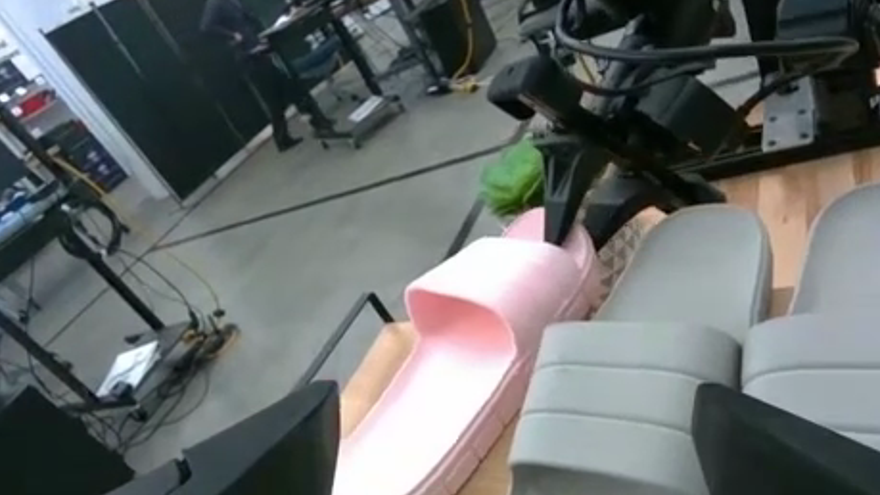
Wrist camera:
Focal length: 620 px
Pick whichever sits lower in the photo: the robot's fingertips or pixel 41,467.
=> pixel 41,467
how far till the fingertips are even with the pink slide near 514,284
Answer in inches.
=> 11.2 inches
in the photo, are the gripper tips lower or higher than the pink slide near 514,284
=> lower
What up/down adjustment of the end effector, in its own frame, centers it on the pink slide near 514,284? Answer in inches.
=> 2.9 inches down
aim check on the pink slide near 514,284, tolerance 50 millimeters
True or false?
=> false
